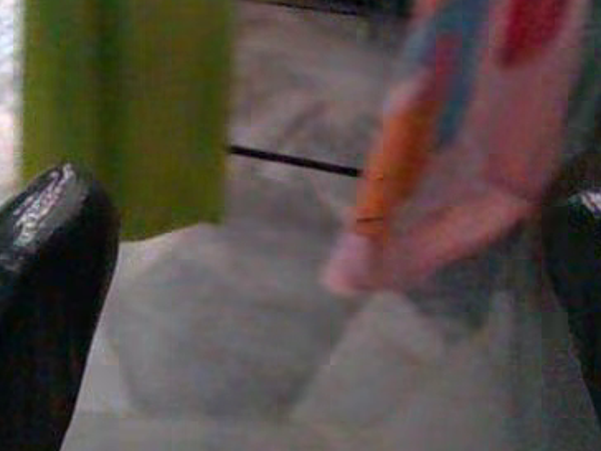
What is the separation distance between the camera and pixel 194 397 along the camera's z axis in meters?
0.871

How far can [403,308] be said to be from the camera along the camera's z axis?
3.378ft

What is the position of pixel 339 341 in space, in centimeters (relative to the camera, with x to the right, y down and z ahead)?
(5.4, 16.3, 96.7)

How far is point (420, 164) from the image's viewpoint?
0.587 m

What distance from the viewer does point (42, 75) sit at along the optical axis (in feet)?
1.953

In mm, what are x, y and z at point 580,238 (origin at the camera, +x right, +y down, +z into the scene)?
(39, 2, 96)

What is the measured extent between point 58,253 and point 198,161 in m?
0.770

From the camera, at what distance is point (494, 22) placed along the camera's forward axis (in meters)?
0.548

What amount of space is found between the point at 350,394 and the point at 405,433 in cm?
8.5

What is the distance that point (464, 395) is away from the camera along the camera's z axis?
94.0 cm

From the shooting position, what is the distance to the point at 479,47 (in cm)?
55.2

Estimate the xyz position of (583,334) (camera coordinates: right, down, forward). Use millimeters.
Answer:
(39, 15, 94)

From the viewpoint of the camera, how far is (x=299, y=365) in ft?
3.046

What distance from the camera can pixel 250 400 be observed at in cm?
88.3

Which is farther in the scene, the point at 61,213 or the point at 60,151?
the point at 60,151

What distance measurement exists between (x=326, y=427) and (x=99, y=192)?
0.831 metres

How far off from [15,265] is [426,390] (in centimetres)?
91.4

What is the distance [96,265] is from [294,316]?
90.2 centimetres
